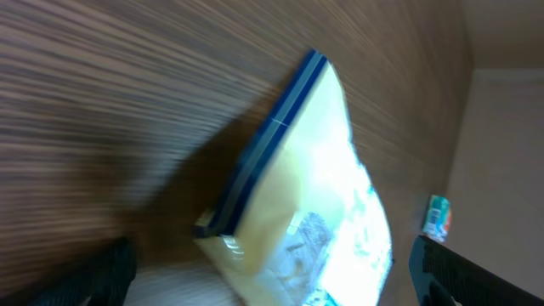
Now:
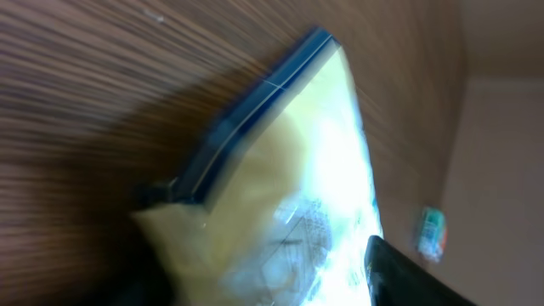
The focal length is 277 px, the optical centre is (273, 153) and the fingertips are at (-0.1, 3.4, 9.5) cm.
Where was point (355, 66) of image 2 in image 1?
[361, 79]
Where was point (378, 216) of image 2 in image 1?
[379, 199]
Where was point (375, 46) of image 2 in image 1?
[377, 58]
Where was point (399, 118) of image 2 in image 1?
[404, 117]
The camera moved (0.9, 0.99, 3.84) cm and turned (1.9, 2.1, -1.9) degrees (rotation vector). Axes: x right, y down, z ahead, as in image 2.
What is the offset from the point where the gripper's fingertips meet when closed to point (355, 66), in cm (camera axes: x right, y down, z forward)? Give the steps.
Match in image 1: (361, 79)
Lens distortion: small
With the camera's turn undone = (361, 79) rotated by (-1.9, -2.1, 1.9) degrees = (351, 92)
Parallax in y = 92 - 66 = 26 px
Pixels from centre = 92 - 153 = -61 px
Depth = (focal length * move down - pixels from centre * move ahead) / parallax = (277 * 0.99 - (-61) * 3.84) / 26 = (274.23 - (-234.24)) / 26 = 508.47 / 26 = 19.6 cm
Right of the camera = (x - centre x) * depth / focal length = (355 - 273) * 19.6 / 277 = 5.8 cm
Down from the camera = (y - centre y) * depth / focal length = (66 - 153) * 19.6 / 277 = -6.2 cm
Offset = (right, down, depth) - fingertips = (5.8, -6.2, 19.6) - (-0.1, 3.4, 9.5) = (5.9, -9.6, 10.1) cm
Between the fingers? no
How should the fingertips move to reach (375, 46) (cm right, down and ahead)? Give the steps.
Match in image 1: (377, 58)
Lens distortion: small
With the camera's turn undone = (377, 58) rotated by (-1.9, -2.1, 1.9) degrees = (367, 73)
Parallax in y = 73 - 46 = 27 px
Pixels from centre = 73 - 153 = -80 px
Depth = (focal length * move down - pixels from centre * move ahead) / parallax = (277 * 0.99 - (-80) * 3.84) / 27 = (274.23 - (-307.2)) / 27 = 581.43 / 27 = 21.5 cm
Right of the camera = (x - centre x) * depth / focal length = (375 - 273) * 21.5 / 277 = 7.9 cm
Down from the camera = (y - centre y) * depth / focal length = (46 - 153) * 21.5 / 277 = -8.3 cm
Offset = (right, down, depth) - fingertips = (7.9, -8.3, 21.5) - (-0.1, 3.4, 9.5) = (8.0, -11.7, 12.0) cm
Between the fingers? no
